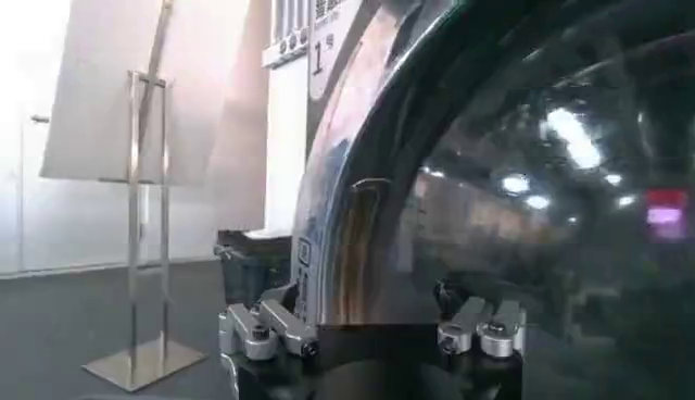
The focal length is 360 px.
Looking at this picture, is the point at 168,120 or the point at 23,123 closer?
the point at 168,120

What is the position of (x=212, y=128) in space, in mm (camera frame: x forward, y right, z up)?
(1525, -595, 329)

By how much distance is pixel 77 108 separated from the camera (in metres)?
1.056

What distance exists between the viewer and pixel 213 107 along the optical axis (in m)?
1.488

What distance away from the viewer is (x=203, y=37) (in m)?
1.322

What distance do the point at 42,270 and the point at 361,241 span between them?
3004mm

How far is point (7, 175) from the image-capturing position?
87.82 inches

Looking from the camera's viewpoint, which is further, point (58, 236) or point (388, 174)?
point (58, 236)

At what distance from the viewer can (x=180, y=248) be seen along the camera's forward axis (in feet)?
9.620

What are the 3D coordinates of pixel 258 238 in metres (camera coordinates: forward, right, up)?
(1.619, -0.416, -0.152)

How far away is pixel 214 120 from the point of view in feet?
4.980

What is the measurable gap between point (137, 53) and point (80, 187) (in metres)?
1.867

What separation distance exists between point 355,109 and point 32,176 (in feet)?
9.718

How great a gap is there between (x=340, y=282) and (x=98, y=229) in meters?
2.972

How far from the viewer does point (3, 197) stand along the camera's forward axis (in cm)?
222.6

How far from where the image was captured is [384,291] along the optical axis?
11.90 inches

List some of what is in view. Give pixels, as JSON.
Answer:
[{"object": "chrome ring", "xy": [358, 195]}]

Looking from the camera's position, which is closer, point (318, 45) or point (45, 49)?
point (318, 45)
